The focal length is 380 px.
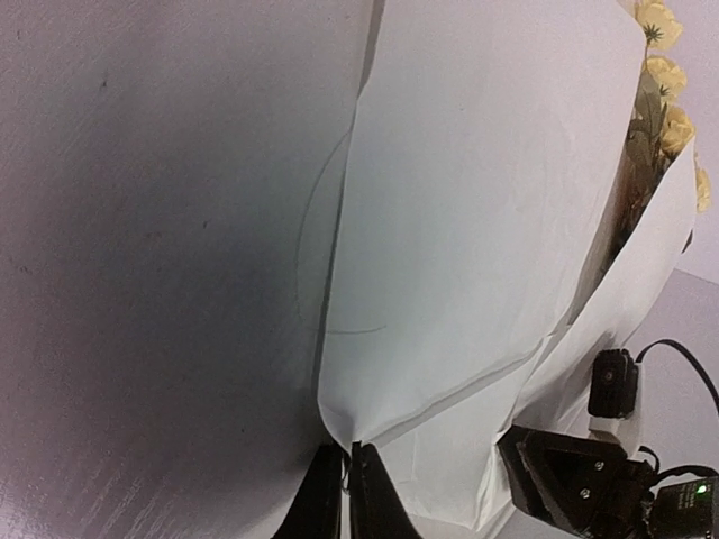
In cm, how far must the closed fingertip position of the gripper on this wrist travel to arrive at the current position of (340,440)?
0.7

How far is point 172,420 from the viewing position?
2.37 inches

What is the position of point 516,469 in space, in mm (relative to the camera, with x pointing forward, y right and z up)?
(218, 113, -141)

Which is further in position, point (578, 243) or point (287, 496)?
point (578, 243)

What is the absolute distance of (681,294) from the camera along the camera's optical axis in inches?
25.53

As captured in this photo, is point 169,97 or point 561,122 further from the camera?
point 561,122

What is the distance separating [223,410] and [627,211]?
38.0 cm

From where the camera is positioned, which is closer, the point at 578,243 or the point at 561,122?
the point at 561,122

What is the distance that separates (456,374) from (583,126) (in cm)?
14.2

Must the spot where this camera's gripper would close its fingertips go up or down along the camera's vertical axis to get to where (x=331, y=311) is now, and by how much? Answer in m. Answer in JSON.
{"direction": "up", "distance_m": 0.041}

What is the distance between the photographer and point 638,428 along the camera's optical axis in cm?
21.5

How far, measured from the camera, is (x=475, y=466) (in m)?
0.204

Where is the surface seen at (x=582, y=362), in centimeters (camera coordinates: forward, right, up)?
(25.8, 18.4, -7.9)

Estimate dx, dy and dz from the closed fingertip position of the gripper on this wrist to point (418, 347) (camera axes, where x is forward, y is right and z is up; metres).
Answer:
(0.017, 0.020, 0.026)

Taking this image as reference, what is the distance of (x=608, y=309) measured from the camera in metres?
0.250

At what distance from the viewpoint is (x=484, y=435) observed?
195 mm

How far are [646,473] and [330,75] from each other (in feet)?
0.967

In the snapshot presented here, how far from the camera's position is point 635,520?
167 millimetres

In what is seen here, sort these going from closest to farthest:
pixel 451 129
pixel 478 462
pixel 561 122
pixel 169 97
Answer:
pixel 169 97, pixel 451 129, pixel 561 122, pixel 478 462

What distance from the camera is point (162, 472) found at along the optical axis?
0.200 ft

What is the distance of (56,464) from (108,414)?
1.5 cm

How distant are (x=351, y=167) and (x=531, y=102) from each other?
0.089 metres

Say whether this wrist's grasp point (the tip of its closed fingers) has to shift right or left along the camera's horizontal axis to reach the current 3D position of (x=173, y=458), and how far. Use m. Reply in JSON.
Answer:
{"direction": "left", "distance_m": 0.035}

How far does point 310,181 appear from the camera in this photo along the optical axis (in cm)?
6.7

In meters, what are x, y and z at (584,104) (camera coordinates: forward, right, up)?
(0.158, 0.119, 0.080)

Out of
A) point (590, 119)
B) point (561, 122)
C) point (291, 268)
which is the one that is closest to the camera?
point (291, 268)
